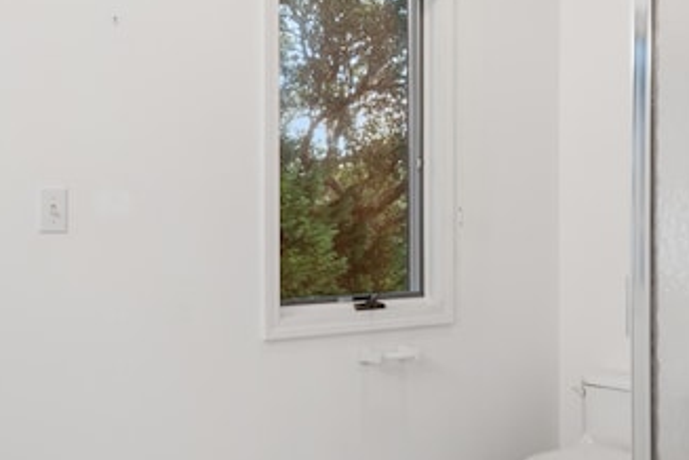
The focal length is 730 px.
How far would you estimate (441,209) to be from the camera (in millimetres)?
2584

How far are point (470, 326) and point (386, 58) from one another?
3.24 feet

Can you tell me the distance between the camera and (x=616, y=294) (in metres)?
2.75

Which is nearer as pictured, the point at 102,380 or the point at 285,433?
the point at 102,380

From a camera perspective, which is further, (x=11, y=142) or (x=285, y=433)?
(x=285, y=433)

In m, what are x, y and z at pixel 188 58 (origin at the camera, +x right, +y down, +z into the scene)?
(-0.42, -0.46, 1.96)

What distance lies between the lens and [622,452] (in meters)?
2.38

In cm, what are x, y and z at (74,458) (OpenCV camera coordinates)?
(-66, 56, 173)

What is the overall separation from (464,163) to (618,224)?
2.05 feet

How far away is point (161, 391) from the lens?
1877 millimetres

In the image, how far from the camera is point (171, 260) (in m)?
1.92

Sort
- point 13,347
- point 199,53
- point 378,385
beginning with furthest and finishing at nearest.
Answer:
point 378,385 > point 199,53 > point 13,347

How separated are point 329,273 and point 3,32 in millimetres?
1184

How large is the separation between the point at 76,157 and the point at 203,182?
0.35 m

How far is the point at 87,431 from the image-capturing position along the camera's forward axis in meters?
1.75

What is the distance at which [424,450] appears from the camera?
8.12 ft

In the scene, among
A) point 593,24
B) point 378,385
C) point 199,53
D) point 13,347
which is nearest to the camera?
point 13,347

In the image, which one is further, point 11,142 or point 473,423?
point 473,423

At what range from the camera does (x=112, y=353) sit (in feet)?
5.90

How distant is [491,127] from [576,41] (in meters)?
0.54

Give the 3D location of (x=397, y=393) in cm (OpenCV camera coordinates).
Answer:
(17, 54, 241)

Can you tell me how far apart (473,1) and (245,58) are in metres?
1.00

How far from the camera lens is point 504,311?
2.76 meters
